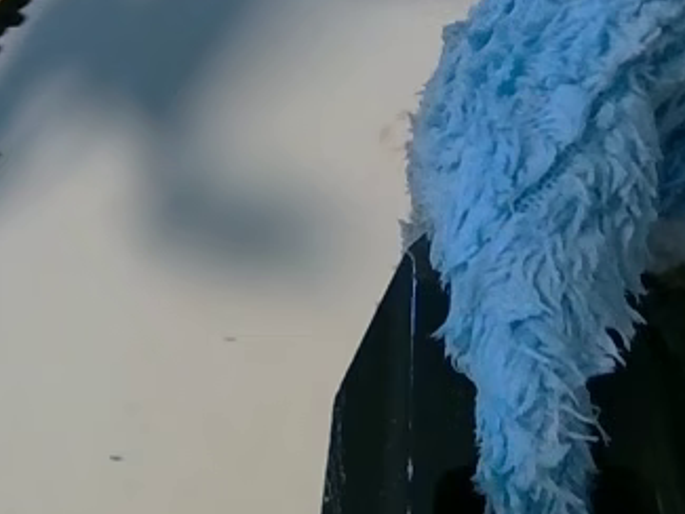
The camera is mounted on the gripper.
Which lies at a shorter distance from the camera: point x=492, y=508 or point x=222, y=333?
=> Point x=492, y=508
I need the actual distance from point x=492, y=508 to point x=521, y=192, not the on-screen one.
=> 3.0 cm
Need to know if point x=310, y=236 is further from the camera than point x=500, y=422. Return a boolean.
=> True
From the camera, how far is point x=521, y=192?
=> 8.2 cm
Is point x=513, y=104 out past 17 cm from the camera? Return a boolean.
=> False
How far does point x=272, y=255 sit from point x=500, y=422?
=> 11.7 cm
